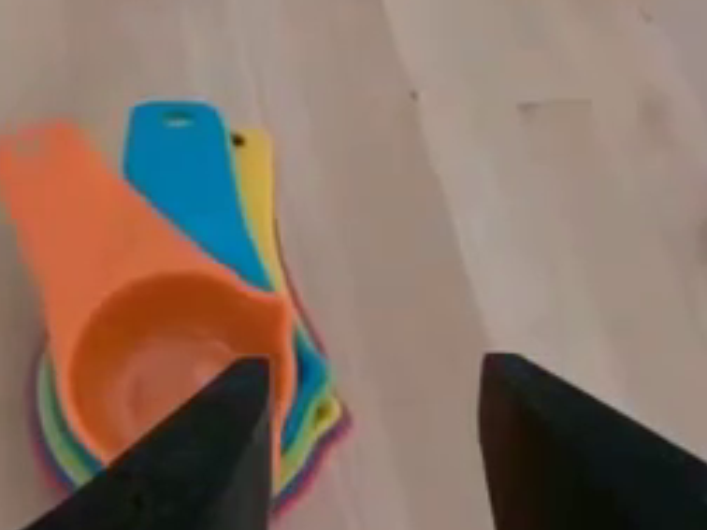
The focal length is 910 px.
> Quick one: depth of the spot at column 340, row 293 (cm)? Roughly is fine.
~34cm
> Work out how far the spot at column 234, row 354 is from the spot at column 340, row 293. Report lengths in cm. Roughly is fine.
~9cm
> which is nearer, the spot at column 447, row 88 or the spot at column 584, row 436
The spot at column 584, row 436
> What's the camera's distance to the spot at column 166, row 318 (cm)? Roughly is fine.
~25cm
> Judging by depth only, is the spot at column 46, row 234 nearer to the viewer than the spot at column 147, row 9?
Yep
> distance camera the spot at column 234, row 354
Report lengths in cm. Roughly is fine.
~25cm
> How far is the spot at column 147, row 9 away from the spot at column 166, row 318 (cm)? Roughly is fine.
~18cm
